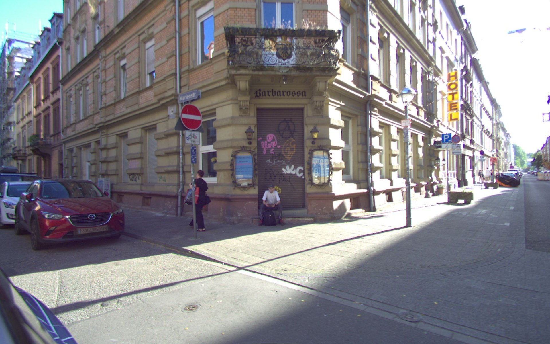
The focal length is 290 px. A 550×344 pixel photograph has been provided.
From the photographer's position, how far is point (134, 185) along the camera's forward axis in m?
12.8

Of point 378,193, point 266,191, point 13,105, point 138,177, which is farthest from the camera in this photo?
point 13,105

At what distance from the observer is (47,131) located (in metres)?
24.8

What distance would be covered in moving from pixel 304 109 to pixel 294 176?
205cm

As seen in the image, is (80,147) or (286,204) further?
(80,147)

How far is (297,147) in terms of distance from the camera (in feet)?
29.6

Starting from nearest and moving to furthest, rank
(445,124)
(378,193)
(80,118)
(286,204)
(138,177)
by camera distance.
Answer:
1. (286,204)
2. (378,193)
3. (138,177)
4. (80,118)
5. (445,124)

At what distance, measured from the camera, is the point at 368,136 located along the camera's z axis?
10837 millimetres

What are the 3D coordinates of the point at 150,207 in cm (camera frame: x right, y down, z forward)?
(-485, 143, 1150)

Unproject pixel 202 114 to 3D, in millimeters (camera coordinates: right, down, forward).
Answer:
(-1628, -1304, 6830)

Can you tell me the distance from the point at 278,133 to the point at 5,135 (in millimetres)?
51900

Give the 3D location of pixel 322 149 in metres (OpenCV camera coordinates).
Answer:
(1.56, -0.63, 8.67)

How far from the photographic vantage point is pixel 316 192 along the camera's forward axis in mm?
8558

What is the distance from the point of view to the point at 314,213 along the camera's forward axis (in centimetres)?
842

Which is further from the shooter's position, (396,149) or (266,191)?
(396,149)

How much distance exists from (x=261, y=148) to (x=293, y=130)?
1.16 m

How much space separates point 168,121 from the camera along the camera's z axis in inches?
419

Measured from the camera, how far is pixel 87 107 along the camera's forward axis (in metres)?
18.2

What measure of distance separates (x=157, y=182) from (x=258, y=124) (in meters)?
5.20

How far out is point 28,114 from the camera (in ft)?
98.8

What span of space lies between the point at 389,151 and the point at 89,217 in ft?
37.5

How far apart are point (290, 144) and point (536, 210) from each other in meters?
9.22

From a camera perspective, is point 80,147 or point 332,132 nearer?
point 332,132
